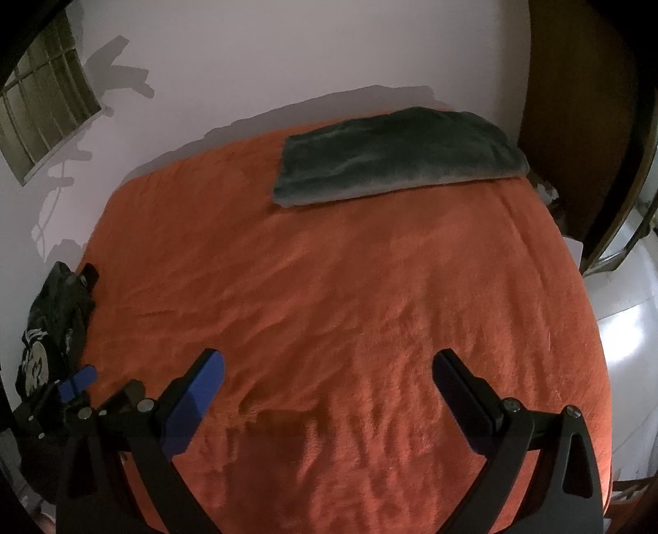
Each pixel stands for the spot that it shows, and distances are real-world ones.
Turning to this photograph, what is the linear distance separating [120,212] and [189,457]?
0.83m

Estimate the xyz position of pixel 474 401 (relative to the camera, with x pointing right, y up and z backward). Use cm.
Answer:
(5.2, -4.4, -7.2)

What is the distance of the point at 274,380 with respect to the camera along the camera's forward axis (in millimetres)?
300

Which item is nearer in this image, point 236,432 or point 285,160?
point 236,432

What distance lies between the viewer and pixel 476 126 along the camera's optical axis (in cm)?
46.0

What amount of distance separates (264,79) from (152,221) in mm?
600

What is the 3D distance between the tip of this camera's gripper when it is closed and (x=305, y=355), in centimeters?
19.5

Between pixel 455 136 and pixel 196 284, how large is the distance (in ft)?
2.02

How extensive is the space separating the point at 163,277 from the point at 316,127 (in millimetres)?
579

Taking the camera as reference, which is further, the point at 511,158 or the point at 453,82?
the point at 453,82

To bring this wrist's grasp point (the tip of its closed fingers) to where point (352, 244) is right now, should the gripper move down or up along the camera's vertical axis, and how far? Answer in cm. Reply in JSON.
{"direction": "up", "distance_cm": 9.1}

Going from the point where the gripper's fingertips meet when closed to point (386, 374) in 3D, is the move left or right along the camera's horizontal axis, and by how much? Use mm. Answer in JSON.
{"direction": "right", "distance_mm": 69}

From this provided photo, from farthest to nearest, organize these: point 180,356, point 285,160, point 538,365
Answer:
1. point 285,160
2. point 180,356
3. point 538,365

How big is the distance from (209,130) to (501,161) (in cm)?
97.3

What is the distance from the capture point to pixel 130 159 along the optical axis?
0.77 metres

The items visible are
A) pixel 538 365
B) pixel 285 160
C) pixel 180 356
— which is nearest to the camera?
pixel 538 365

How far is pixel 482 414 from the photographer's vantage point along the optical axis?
65mm

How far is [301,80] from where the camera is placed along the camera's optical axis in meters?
0.67

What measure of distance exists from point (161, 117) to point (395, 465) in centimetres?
120.6

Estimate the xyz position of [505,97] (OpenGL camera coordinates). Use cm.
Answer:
(73.6, 75.7, -64.5)

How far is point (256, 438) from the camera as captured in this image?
0.860 ft

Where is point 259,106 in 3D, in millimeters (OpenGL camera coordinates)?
(-250, 628, -738)

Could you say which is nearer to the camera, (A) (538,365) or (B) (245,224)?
(A) (538,365)

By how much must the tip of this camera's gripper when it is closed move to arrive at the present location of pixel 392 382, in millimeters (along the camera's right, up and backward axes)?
(75, -86, -147)

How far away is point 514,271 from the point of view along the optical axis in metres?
0.32

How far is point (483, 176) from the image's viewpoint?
41.1 cm

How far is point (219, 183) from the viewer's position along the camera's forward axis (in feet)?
1.87
